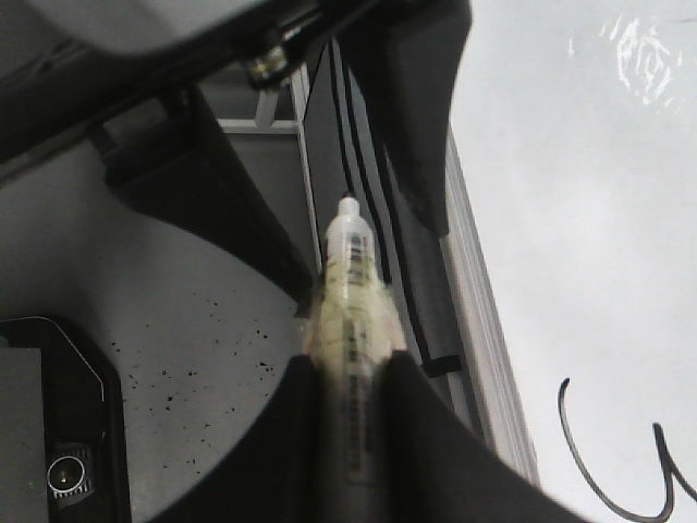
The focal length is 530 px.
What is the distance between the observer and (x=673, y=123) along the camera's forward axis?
9.82 inches

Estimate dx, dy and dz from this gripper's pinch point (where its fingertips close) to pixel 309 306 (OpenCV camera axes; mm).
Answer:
(-12, -17, 21)

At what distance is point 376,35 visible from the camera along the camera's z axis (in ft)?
0.374

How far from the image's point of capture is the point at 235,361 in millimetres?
1080

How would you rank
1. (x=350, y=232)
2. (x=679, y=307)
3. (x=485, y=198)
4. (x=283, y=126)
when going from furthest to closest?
1. (x=283, y=126)
2. (x=485, y=198)
3. (x=679, y=307)
4. (x=350, y=232)

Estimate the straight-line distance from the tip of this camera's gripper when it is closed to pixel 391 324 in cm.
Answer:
1.8

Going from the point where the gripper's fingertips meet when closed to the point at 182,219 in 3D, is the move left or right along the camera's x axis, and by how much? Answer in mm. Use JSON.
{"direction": "left", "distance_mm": 38}

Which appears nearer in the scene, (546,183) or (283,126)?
(546,183)

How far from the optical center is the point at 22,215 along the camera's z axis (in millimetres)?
1068

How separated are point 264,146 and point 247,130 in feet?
0.198

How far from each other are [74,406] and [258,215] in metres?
0.875

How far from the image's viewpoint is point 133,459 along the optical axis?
3.185ft

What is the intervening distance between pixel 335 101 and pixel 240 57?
19.41 inches

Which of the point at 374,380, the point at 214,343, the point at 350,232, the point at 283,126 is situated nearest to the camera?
the point at 374,380

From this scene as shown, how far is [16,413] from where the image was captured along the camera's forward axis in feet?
2.362

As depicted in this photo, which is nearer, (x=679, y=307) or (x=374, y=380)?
(x=374, y=380)

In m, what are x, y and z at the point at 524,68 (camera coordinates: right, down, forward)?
(0.095, -0.101, 0.298)

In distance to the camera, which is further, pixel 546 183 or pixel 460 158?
pixel 460 158

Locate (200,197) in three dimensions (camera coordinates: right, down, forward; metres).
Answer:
(-0.033, -0.011, 0.116)

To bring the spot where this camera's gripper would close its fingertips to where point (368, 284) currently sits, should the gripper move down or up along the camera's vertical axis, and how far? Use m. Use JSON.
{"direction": "up", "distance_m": 0.023}

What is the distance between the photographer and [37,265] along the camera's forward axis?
104.4 centimetres

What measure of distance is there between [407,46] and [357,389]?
0.070 meters

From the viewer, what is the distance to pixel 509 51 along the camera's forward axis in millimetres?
304

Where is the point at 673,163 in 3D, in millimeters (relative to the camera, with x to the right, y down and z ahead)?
(147, -40, 248)

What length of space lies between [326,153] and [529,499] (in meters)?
0.599

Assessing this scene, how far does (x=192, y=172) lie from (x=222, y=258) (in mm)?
1068

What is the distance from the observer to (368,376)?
0.344 ft
